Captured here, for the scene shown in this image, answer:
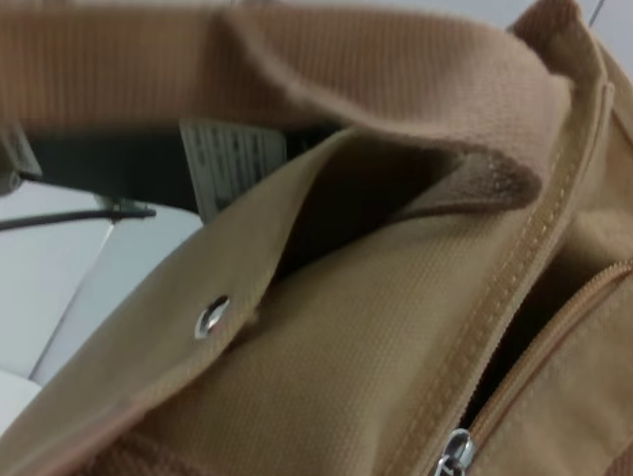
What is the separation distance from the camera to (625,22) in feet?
2.07

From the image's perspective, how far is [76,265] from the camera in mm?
801

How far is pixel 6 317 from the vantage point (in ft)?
2.52

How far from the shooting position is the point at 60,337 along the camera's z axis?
79.6 centimetres

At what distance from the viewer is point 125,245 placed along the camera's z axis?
0.80m

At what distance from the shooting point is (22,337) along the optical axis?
779mm

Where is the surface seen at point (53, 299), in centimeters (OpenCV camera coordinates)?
(-25.6, 6.0, 79.1)

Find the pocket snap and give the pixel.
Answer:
(209, 316)

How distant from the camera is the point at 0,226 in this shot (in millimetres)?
750

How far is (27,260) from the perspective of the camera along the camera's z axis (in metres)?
0.77
